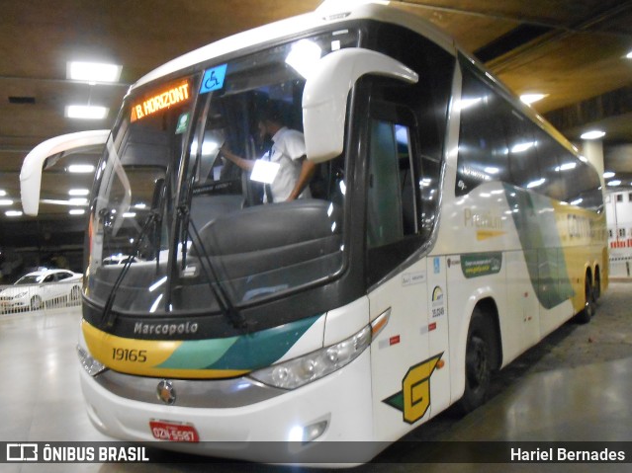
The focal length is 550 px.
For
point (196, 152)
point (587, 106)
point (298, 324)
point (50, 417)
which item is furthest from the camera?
point (587, 106)

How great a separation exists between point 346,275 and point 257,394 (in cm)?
89

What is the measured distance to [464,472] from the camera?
13.5 ft

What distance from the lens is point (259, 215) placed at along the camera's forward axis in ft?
12.3

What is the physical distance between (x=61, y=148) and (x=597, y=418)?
18.4ft

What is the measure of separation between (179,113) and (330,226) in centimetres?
163

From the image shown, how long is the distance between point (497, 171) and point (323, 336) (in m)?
3.66

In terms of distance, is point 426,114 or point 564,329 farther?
point 564,329

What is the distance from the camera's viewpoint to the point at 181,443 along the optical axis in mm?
3579

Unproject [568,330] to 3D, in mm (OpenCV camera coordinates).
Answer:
(4593, 1711, 10106)

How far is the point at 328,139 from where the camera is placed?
2992 mm

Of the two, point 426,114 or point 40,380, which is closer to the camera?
point 426,114

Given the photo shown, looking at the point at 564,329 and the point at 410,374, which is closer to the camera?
the point at 410,374

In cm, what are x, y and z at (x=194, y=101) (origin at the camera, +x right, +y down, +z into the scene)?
(-91, -102, 416)

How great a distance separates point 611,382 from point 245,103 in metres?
5.28

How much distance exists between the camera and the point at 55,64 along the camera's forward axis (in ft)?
31.8

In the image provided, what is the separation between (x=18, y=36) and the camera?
846 centimetres

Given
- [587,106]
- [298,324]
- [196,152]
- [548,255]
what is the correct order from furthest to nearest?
[587,106] > [548,255] > [196,152] > [298,324]

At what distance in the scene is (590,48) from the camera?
10.8 metres

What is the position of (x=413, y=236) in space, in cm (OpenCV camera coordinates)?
(72, 0, 409)

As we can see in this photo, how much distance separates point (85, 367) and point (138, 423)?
78 cm

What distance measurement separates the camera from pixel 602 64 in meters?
12.0

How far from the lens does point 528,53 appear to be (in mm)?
10832
